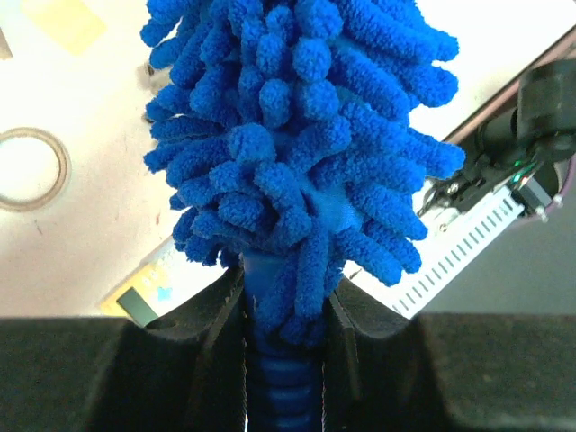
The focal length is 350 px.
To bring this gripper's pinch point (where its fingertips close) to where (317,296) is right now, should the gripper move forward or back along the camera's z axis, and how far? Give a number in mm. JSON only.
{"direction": "back", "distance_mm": 60}

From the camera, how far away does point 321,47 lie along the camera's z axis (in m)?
0.072

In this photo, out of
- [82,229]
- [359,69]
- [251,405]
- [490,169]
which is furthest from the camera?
[490,169]

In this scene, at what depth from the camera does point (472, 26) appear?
0.466 metres

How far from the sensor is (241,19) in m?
0.074

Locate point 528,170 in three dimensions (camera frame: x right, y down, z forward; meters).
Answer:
(0.300, -0.056, 0.436)

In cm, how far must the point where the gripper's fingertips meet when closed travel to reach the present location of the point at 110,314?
30.0

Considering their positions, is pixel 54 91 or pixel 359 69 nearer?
pixel 359 69

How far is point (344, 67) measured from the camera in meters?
0.077

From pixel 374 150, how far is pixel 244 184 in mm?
31

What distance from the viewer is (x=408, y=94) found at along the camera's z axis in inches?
3.22

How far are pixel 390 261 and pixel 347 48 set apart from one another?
0.168 ft

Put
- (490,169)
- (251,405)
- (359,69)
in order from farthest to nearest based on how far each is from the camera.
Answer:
(490,169) → (251,405) → (359,69)

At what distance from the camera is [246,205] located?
0.272 feet

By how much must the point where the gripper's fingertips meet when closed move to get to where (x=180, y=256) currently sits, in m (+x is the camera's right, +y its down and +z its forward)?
(-0.115, 0.026, 0.233)

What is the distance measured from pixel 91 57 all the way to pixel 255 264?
0.433 m

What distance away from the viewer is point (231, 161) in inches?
3.22

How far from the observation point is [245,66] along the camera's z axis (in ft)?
0.258

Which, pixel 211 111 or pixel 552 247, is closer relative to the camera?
pixel 211 111

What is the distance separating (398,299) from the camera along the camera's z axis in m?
0.416

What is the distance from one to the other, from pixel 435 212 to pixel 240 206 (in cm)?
39.8

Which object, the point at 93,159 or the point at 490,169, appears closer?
the point at 93,159

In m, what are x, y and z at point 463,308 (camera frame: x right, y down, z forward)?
(0.211, 0.111, 0.422)

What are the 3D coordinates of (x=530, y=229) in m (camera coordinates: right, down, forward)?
(0.307, 0.017, 0.443)

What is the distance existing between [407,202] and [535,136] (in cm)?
33.1

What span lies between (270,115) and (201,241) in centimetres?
4.4

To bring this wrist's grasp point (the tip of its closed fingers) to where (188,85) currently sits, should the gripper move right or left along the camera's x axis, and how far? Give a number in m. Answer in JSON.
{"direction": "left", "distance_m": 0.023}
